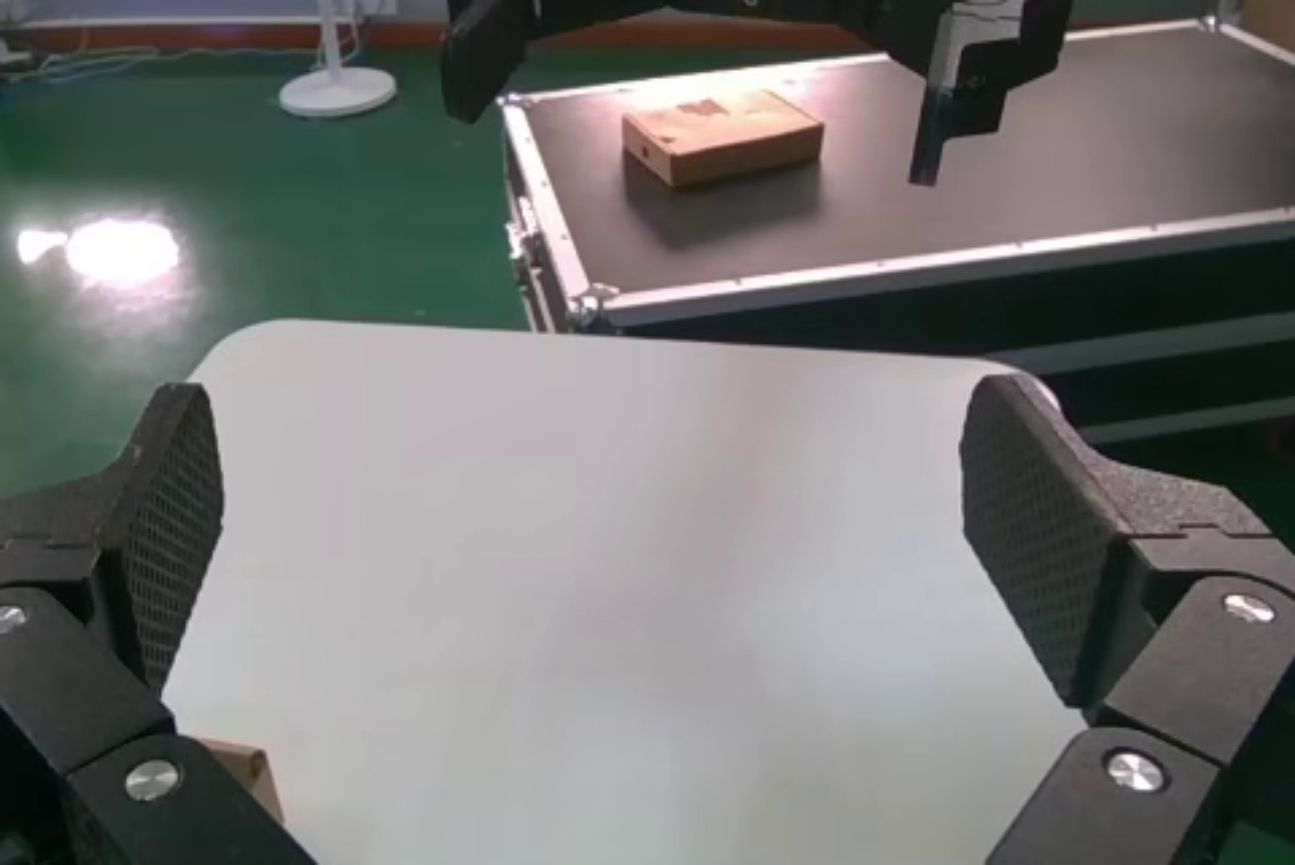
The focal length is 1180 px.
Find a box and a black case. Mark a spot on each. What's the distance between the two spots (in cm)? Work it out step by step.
Box: pixel (714, 138), depth ~ 157.1 cm
Black case: pixel (1229, 246), depth ~ 139.0 cm
Gap in the image plane ~ 60.7 cm
Depth gap = 157.1 - 139.0 = 18.1 cm
Distance = sqrt(gap in the image plane**2 + depth gap**2) = sqrt(60.7**2 + 18.1**2) = 63.3 cm
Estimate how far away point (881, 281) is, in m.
1.328
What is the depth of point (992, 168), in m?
1.531
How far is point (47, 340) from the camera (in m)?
2.188
